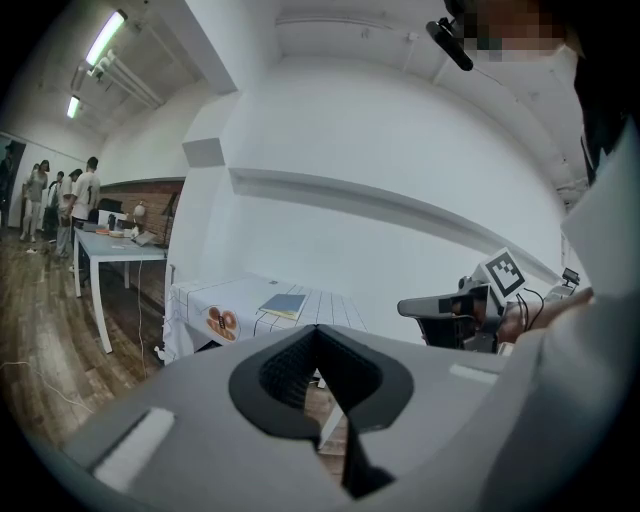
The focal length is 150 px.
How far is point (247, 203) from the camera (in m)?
1.06
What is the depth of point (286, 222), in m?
1.04
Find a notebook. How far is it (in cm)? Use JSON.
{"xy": [287, 306], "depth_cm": 60.8}
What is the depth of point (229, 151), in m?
0.85
